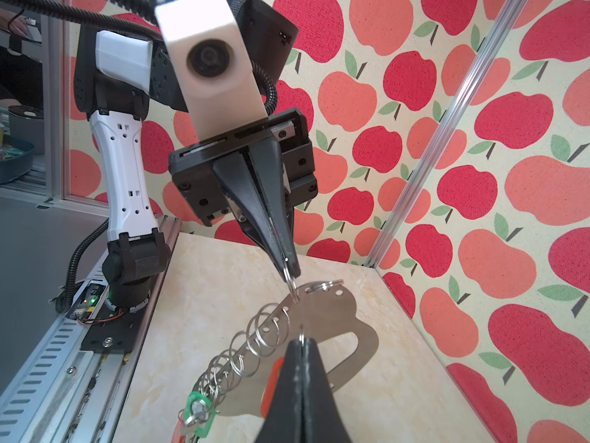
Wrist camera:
Q: Seen from the camera, which is farther off, point (391, 225) or point (560, 126)?
A: Point (391, 225)
Q: Point (222, 308) is how far from the camera, in millimeters?
A: 558 mm
Q: how far is point (222, 308) from point (560, 126) in real life
(Unit: millimeters)
A: 866 mm
Q: dist point (391, 225) to point (432, 152), in millimeters?
A: 281 mm
Q: From where the camera stands, is point (556, 249) or point (432, 152) closer?
A: Point (556, 249)
Q: At what distance from the camera does point (439, 143) appear, in millimeters?
A: 817 mm
Q: What is the Euclidean distance between point (298, 356) and point (556, 249), in millimeters?
A: 718 mm
Q: How far into the scene is point (298, 356), counting from the camera, in millimeters?
A: 83 mm
